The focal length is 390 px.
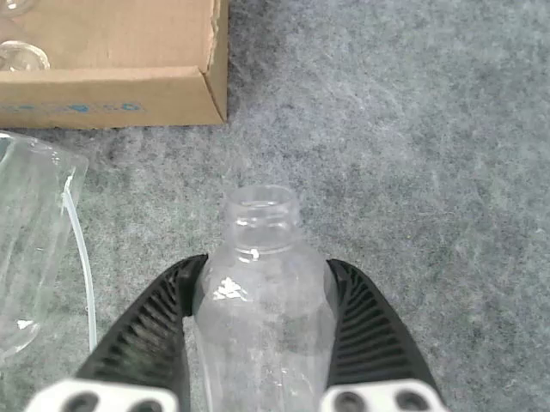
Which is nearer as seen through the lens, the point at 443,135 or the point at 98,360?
the point at 98,360

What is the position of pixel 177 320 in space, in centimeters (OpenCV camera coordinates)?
(-2.5, 3.1, 10.4)

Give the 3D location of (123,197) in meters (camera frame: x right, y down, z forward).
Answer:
(-0.074, -0.003, 0.197)

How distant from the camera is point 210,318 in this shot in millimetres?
131

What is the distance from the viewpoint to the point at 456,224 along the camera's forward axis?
0.599ft

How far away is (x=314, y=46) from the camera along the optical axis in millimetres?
198

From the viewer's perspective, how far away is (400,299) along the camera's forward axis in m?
0.18

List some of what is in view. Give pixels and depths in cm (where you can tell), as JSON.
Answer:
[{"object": "cardboard box", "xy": [112, 85], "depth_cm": 14.7}, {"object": "uncapped bottle", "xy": [262, 301]}]

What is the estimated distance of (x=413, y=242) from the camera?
18.3 centimetres

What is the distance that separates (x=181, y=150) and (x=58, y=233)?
0.07 m

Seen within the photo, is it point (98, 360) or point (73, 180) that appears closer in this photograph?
point (98, 360)

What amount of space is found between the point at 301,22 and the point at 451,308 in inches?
6.18

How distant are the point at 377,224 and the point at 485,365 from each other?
7.7 centimetres

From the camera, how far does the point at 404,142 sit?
0.621 ft

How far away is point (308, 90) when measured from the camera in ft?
0.64

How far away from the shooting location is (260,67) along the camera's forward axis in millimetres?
199

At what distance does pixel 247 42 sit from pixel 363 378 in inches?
6.73
